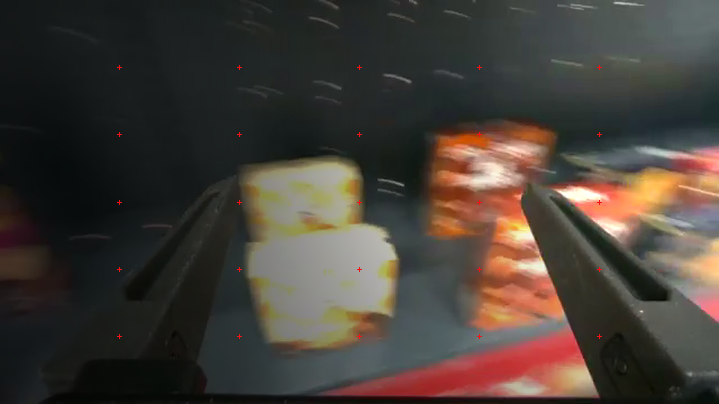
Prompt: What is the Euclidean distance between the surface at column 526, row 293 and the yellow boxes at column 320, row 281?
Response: ~240 mm

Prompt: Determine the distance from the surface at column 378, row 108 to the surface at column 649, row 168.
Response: ~409 mm

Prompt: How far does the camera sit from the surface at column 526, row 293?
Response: 410 mm.

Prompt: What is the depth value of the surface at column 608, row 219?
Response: Somewhere near 333 mm.

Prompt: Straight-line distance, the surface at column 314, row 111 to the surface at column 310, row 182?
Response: Roughly 115 mm in a straight line.

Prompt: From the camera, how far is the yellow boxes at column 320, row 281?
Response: Approximately 328 mm.

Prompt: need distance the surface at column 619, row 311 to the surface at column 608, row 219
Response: I'd say 313 mm.

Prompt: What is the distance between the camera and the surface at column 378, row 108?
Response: That's 509 mm.

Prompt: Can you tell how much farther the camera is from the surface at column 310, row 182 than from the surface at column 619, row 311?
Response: About 358 mm further away.

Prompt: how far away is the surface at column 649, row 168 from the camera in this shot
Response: About 530 mm.

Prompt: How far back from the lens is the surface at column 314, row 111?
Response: It's about 492 mm away.

